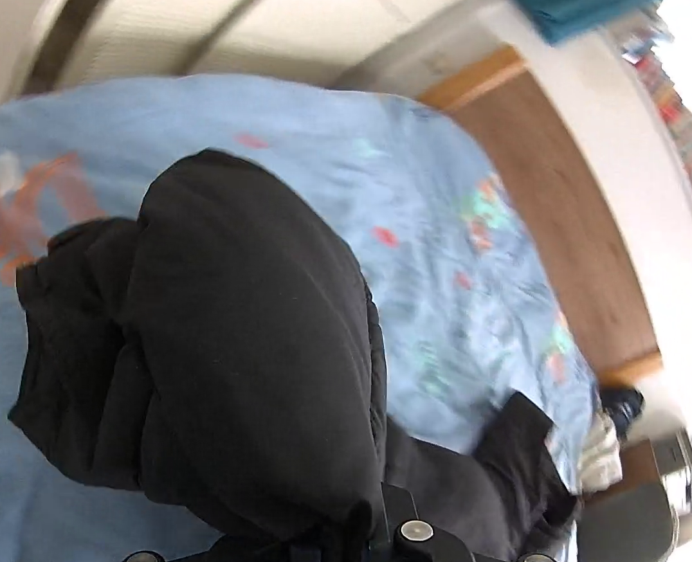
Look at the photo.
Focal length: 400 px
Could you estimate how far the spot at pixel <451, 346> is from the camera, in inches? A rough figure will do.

23 in.

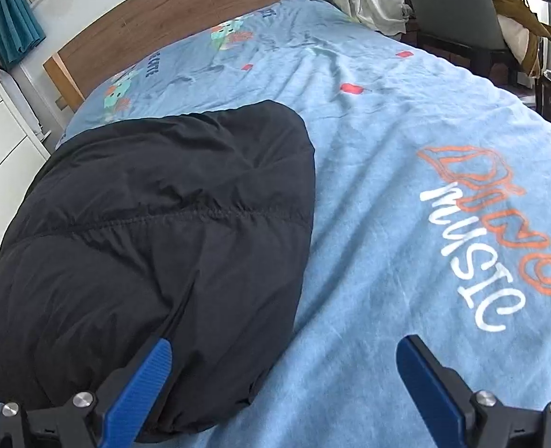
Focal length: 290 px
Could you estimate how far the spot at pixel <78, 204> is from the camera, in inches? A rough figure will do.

9 in.

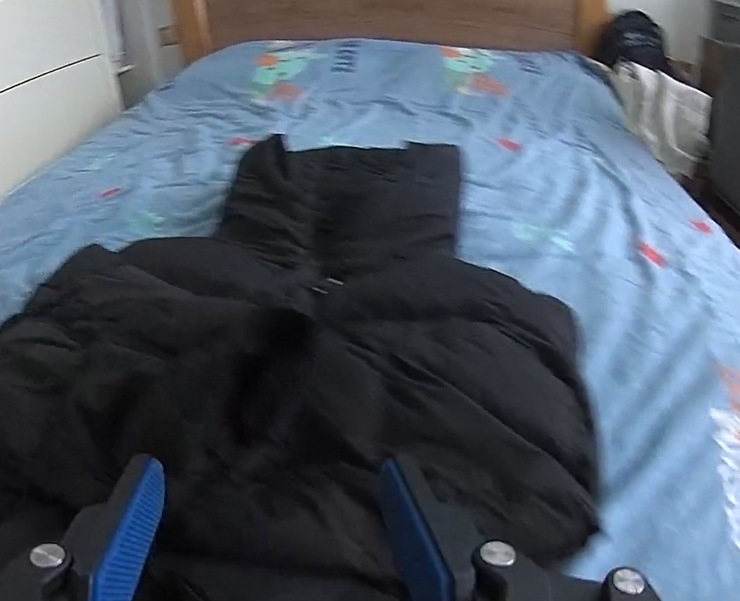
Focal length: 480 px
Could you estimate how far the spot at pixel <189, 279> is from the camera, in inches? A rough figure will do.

17 in.

